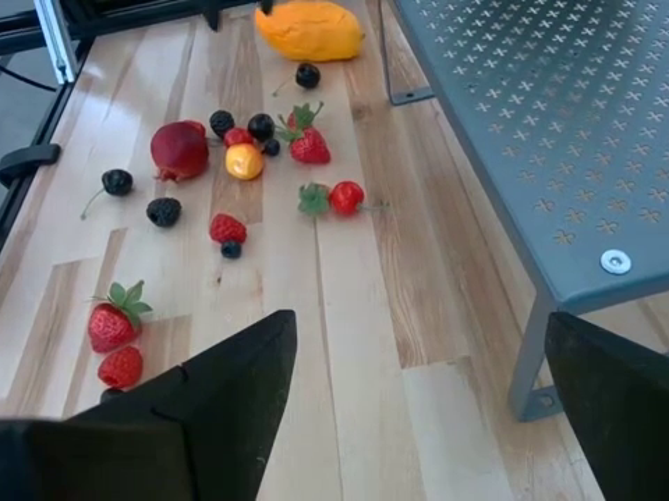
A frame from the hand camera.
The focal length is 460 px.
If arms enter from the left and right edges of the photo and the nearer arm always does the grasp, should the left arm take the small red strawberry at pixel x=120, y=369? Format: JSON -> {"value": "yes"}
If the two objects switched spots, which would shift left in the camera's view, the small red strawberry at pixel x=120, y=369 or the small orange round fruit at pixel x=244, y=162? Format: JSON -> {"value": "the small orange round fruit"}
